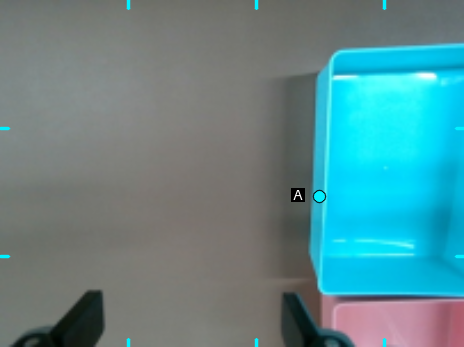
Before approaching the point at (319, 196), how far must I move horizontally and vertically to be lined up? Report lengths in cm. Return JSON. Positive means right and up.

{"right_cm": 15.7, "up_cm": 2.1}

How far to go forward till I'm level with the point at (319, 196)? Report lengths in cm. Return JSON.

{"answer_cm": 25.4}

